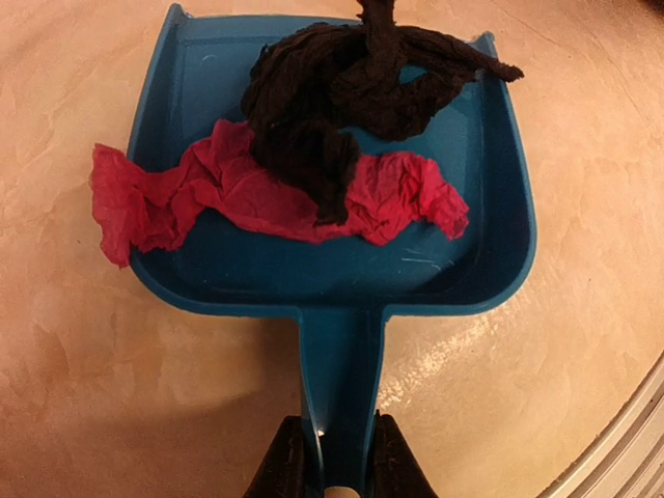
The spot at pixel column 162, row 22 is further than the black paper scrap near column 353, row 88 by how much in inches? 1.0 inches
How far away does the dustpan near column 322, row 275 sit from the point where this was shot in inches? 4.2 inches
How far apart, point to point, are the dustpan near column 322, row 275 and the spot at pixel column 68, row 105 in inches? 4.5 inches
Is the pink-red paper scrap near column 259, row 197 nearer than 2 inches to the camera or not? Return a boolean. False
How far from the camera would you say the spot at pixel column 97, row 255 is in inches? 4.0 inches
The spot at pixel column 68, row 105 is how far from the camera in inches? 4.2 inches
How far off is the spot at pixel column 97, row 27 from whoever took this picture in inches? 4.4 inches
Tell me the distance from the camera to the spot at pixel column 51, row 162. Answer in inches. 4.0 inches
